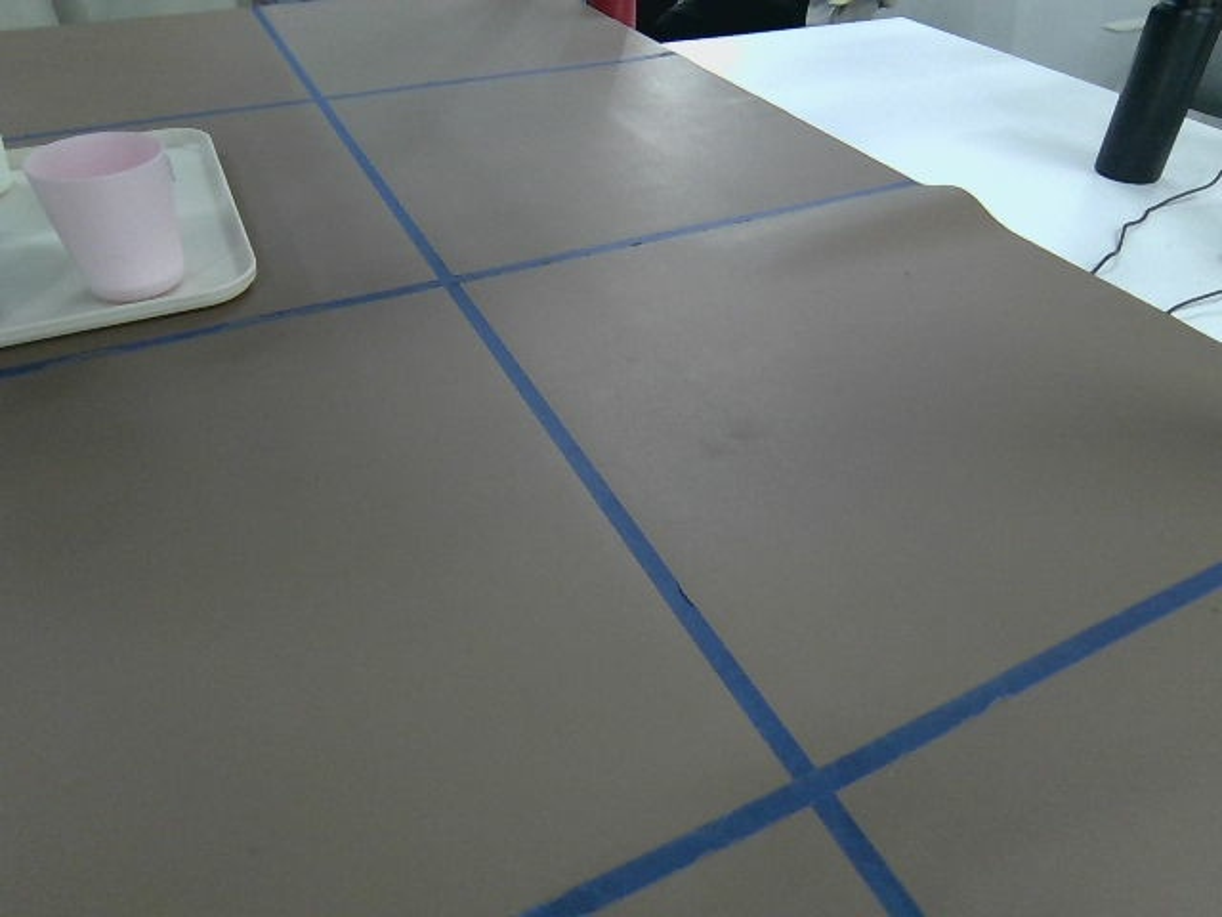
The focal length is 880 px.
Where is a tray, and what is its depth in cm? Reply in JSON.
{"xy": [44, 297], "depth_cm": 55.2}
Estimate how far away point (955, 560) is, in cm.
39.2
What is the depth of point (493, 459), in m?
0.441
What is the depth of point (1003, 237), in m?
0.645
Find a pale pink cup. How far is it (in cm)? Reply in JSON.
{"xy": [104, 186], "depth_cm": 49.3}
